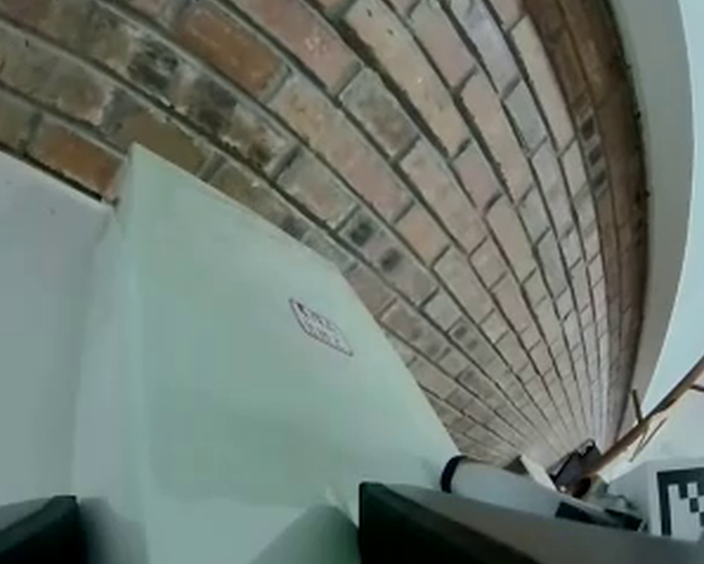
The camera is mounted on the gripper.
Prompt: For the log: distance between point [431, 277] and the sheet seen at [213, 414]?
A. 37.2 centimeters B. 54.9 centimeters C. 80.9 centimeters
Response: B

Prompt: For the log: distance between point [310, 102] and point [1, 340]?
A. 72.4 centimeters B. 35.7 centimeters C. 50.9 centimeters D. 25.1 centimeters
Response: B

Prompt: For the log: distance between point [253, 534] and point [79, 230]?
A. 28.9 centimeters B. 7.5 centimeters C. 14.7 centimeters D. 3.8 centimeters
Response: A

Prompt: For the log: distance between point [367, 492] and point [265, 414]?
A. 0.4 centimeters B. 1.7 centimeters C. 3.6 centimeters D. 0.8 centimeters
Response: C

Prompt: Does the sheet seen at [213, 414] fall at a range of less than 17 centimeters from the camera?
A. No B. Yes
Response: B

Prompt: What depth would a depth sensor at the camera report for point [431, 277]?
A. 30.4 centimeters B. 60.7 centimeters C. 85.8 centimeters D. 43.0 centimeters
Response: B

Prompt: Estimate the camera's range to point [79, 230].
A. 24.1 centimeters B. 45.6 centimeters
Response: A

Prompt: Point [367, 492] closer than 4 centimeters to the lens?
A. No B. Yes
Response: A

